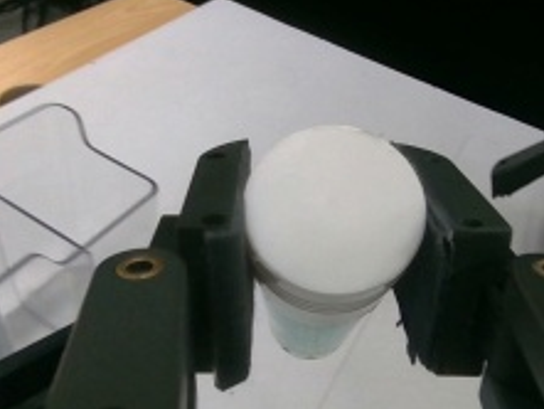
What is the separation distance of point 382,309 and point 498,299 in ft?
0.77

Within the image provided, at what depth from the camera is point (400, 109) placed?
486 mm

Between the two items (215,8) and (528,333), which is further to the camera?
(215,8)

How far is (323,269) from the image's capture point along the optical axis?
0.09 m

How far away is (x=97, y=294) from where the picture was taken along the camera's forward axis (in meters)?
0.07

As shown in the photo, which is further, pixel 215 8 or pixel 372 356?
pixel 215 8

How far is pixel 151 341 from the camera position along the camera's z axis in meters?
0.06

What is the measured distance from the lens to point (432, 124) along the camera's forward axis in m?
0.48

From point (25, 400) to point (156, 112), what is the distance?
364 mm

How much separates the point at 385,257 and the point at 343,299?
0.01 m

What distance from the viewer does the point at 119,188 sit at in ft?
0.78

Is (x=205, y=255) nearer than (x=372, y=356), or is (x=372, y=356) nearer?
(x=205, y=255)

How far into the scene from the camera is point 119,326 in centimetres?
6.7

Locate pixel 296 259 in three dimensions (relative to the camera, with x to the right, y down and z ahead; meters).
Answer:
(0.004, 0.010, 0.091)

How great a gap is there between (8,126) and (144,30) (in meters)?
0.35

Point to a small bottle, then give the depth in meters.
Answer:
[333, 232], 0.092 meters

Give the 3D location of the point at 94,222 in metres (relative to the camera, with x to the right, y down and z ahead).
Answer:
(-0.079, 0.009, 0.241)

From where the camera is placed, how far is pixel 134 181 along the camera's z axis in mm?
234
